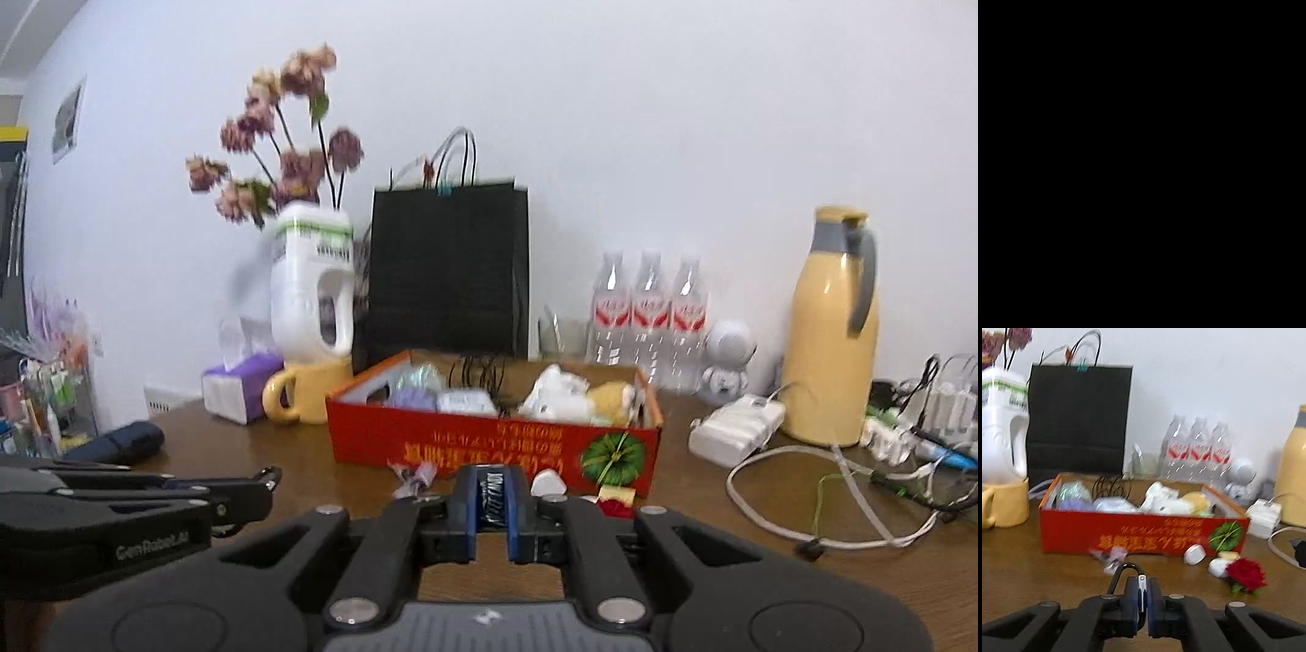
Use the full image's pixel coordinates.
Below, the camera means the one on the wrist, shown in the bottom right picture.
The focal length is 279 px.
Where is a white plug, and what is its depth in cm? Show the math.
Location: (1195, 555)
Edges: (1185, 563), (1202, 546)
Apparent span = √((1202 - 1185)² + (563 - 546)²) = 24 px
Real span ≈ 3.5 cm
Depth = focal length · real span / apparent span = 279 · 3.5 / 24 = 40.7 cm
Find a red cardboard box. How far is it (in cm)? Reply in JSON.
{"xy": [1141, 536], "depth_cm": 40.9}
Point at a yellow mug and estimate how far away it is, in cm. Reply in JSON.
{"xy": [1003, 505], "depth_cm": 44.8}
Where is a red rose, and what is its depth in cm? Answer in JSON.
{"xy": [1246, 573], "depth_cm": 35.2}
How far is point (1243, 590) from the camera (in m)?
0.354
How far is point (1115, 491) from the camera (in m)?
0.608
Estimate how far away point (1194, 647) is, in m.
0.069
